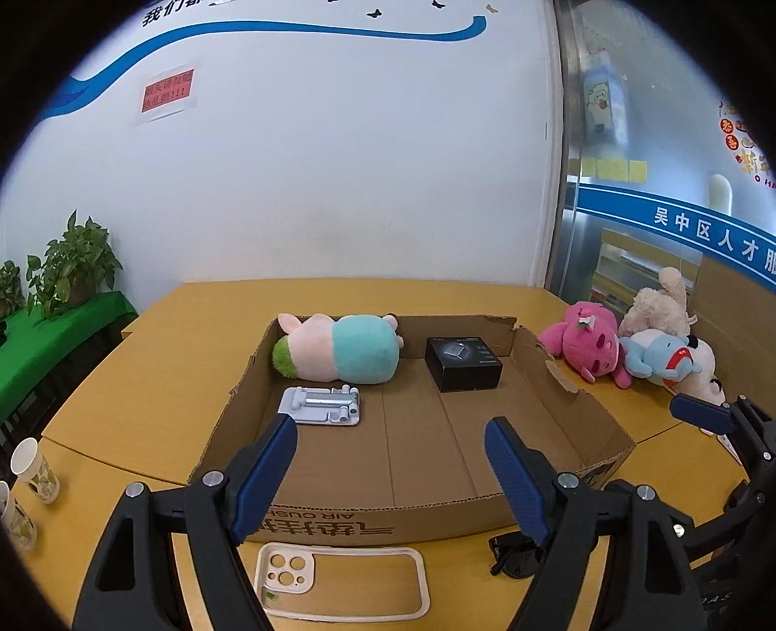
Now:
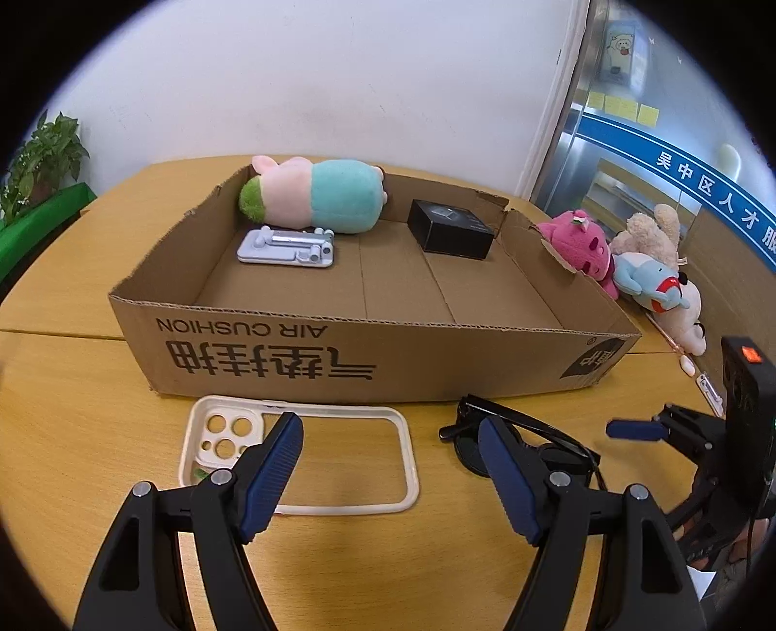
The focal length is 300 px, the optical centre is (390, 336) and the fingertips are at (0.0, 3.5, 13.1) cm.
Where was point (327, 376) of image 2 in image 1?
[358, 534]
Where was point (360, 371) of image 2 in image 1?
[382, 530]
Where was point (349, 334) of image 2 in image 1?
[371, 516]
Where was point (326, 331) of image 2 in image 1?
[354, 516]
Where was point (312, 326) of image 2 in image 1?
[344, 514]
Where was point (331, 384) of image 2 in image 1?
[361, 537]
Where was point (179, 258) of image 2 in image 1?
[232, 434]
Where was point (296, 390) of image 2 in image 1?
[336, 541]
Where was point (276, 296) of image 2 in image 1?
[316, 456]
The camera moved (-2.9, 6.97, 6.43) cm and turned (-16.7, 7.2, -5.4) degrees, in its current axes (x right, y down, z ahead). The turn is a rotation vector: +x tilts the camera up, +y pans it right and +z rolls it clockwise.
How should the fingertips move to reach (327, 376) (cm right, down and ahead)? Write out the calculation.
Match in image 1: (358, 534)
Lens distortion: too large to triangulate
Estimated depth ≈ 17.6 cm
Right of the camera = (x - centre x) · depth / focal length = (327 - 390) · 17.6 / 300 = -3.7 cm
Down from the camera = (y - centre y) · depth / focal length = (376 - 336) · 17.6 / 300 = 2.3 cm
Offset = (right, down, depth) - fingertips = (-3.7, 2.3, 17.6) - (0.0, 3.5, 13.1) = (-3.7, -1.2, 4.5) cm
Between the fingers? no
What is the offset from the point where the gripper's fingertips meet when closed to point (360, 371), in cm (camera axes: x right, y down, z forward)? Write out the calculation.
Match in image 1: (382, 530)
Lens distortion: too large to triangulate
Estimated depth ≈ 17.7 cm
Right of the camera = (x - centre x) · depth / focal length = (360 - 390) · 17.7 / 300 = -1.8 cm
Down from the camera = (y - centre y) · depth / focal length = (371 - 336) · 17.7 / 300 = 2.1 cm
Offset = (right, down, depth) - fingertips = (-1.8, 2.1, 17.7) - (0.0, 3.5, 13.1) = (-1.8, -1.4, 4.6) cm
Between the fingers? no
